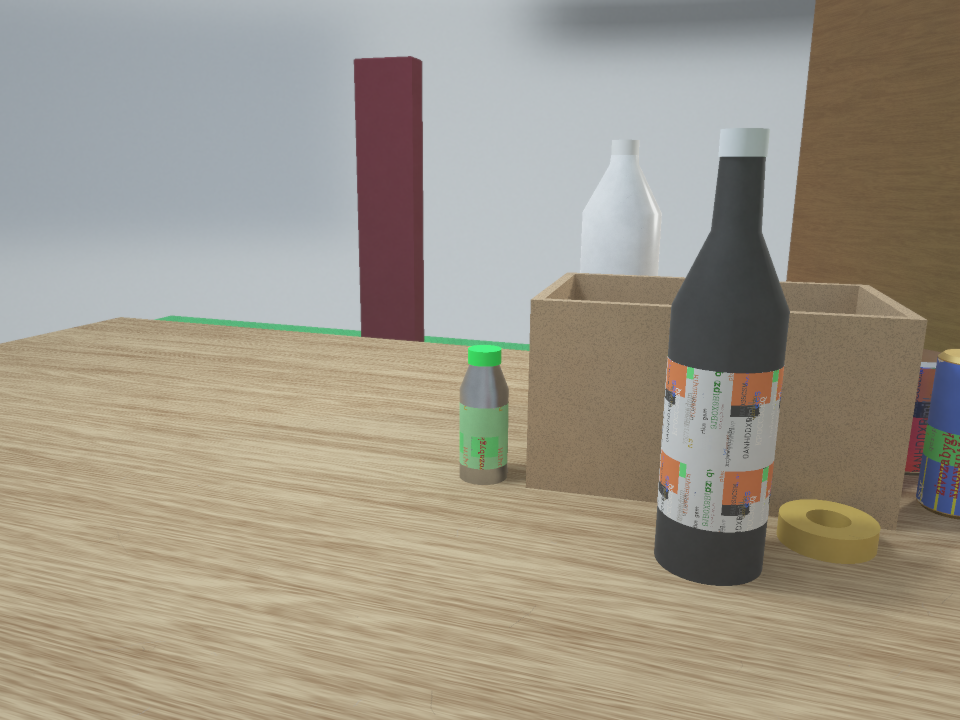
The distance between the lens and the bottle at <483, 418> is 667 mm.
Along the camera's viewing axis, point <830, 402> is 593 mm out.
Of point <732, 231> and point <653, 359>, nearest the camera position is point <732, 231>.
The camera depth at point <946, 139> is 4286 mm.
Measured from the camera, point <158, 329> is 1351 mm away.
The distance from the bottle at <483, 418> to point <830, 402> is 282 mm.
Point <768, 390> and point <946, 139> sit about 4695 mm from each other.
